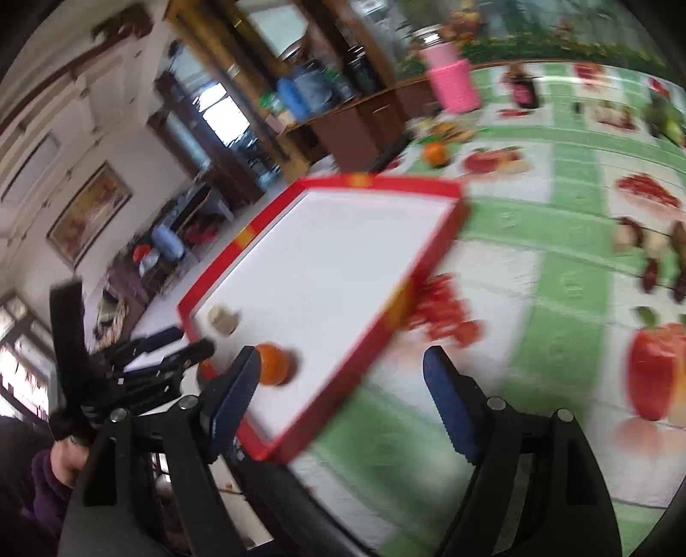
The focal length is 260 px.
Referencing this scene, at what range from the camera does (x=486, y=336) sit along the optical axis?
0.455 feet

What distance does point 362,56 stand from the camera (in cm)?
103.0

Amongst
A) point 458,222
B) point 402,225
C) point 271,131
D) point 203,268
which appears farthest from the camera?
point 203,268

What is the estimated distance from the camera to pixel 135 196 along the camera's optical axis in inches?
135.66

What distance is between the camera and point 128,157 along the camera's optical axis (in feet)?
10.361

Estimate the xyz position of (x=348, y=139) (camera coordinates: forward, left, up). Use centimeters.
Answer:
(144.5, -5.3, 87.1)

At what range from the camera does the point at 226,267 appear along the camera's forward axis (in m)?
0.333

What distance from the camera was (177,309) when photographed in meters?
0.299

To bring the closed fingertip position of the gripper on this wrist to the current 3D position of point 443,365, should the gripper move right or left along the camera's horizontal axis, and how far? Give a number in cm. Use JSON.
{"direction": "right", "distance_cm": 3.9}

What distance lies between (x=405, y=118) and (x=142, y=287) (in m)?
3.989

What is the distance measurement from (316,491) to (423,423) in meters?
0.078

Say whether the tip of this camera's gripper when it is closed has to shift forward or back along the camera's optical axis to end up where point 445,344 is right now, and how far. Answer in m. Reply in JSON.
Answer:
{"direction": "forward", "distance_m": 0.021}

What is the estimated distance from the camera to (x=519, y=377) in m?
0.112

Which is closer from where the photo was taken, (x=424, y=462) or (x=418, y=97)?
(x=424, y=462)

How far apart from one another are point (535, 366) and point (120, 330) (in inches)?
175.29

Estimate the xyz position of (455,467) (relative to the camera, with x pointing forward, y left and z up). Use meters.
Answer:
(0.100, -0.058, -0.094)

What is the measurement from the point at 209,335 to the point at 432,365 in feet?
0.818

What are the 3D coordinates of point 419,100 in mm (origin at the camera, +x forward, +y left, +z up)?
(1102, -419, 962)

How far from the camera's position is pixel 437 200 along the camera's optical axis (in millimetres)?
229

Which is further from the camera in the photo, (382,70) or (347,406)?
(382,70)

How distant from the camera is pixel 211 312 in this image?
0.800ft

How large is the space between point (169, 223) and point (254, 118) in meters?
1.911

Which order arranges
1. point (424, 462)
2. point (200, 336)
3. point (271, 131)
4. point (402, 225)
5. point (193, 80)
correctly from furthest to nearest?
point (193, 80) → point (271, 131) → point (200, 336) → point (402, 225) → point (424, 462)

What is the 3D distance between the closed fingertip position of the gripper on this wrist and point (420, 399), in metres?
0.055

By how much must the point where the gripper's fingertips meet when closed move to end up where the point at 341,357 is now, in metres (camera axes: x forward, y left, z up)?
(0.047, 0.000, -0.015)

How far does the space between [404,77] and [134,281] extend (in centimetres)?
411.0

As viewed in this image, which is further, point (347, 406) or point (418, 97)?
point (418, 97)
